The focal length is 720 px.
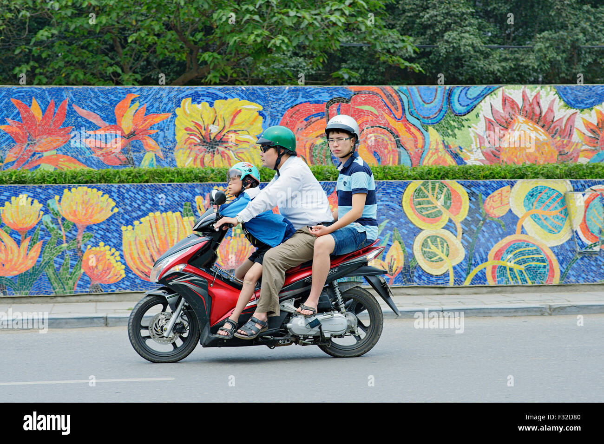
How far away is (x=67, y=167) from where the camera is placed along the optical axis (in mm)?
10227

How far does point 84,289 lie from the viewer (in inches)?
367

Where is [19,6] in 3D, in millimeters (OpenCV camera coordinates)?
(-5197, -3973, 13336)

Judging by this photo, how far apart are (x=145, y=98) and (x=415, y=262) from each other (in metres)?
4.46

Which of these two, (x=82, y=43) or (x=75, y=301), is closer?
(x=75, y=301)

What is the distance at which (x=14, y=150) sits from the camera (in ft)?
33.3

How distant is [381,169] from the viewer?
33.1 ft

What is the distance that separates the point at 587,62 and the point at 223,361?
69.8 feet

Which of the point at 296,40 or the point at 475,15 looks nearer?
the point at 296,40

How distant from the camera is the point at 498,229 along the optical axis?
9.83 metres

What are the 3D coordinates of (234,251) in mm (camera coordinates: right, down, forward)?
(-905, 401, 9695)

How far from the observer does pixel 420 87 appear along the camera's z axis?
425 inches

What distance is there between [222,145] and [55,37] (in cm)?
829

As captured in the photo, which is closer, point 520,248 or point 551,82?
point 520,248

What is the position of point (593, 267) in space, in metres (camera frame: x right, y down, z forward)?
(3.96, 0.62, 9.85)

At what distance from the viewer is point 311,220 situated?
19.5ft

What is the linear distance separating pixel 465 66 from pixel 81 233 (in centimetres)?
1695

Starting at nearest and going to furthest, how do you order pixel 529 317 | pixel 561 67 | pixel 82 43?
pixel 529 317, pixel 82 43, pixel 561 67

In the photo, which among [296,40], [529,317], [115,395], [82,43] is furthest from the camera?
[82,43]

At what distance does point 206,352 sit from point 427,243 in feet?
13.8

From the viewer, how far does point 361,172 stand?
233 inches

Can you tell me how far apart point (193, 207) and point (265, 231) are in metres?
3.94

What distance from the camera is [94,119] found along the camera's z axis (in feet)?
33.7
